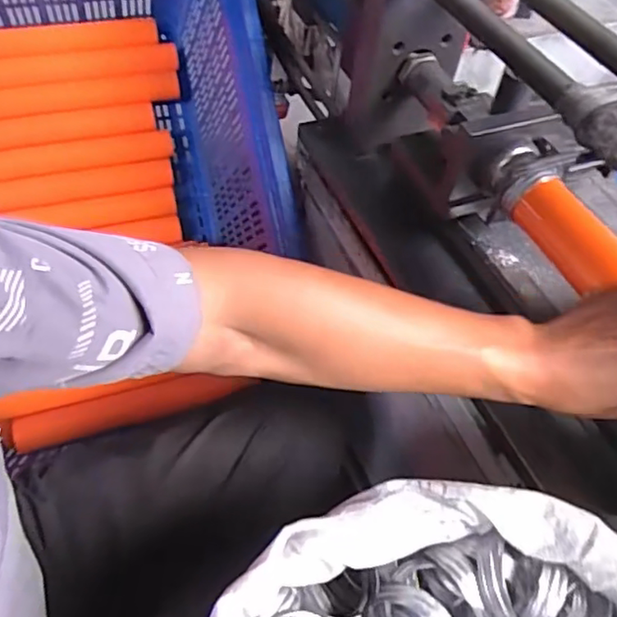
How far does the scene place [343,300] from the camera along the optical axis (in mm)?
390

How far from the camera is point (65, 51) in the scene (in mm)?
1071

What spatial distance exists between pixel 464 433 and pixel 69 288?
0.424 meters

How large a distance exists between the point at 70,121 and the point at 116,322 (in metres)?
0.917

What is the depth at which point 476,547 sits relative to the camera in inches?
15.89

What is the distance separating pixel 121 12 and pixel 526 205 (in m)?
0.876

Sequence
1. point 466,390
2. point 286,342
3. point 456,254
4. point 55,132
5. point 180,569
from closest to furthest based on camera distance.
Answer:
point 286,342 → point 466,390 → point 180,569 → point 456,254 → point 55,132

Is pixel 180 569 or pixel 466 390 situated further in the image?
pixel 180 569

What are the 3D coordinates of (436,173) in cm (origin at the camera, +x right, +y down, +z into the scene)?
(13.6, -14.4, 63.9)

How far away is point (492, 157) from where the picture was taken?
567 millimetres

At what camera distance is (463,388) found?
0.423m

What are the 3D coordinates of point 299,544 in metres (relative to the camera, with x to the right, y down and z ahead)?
(-0.006, 0.150, 0.389)

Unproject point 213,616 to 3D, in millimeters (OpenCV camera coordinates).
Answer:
(-54, 173, 345)

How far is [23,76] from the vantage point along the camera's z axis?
1.058 meters

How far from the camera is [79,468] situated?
0.564 m

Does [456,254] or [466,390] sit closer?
[466,390]

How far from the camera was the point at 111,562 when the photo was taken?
537mm

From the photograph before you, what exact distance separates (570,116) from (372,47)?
303mm

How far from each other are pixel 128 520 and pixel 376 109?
1.720 feet

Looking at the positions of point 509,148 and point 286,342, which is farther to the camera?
point 509,148

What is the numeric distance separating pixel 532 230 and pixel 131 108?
820 mm

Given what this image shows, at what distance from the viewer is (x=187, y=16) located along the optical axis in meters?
1.037

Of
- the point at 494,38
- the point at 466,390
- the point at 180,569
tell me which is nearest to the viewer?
the point at 466,390
